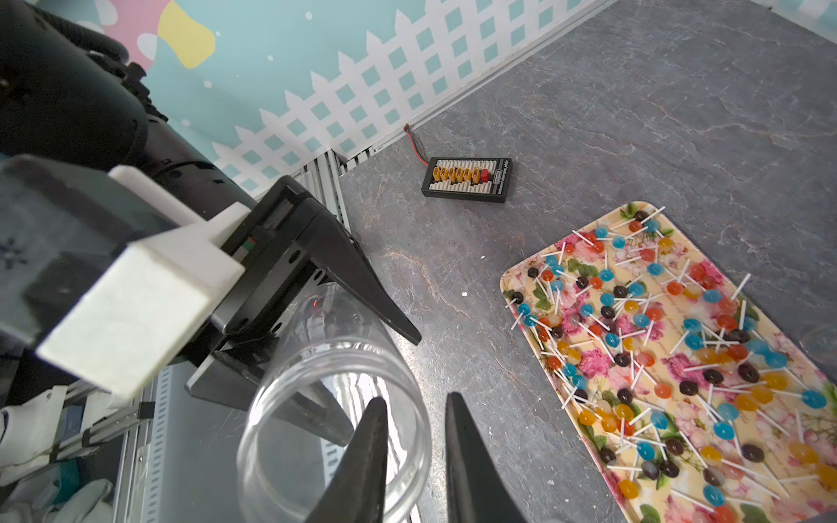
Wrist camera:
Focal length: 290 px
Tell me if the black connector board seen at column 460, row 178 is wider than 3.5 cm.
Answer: yes
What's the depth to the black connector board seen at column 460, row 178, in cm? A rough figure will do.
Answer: 49 cm
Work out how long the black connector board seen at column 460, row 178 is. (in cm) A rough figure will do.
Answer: 14 cm
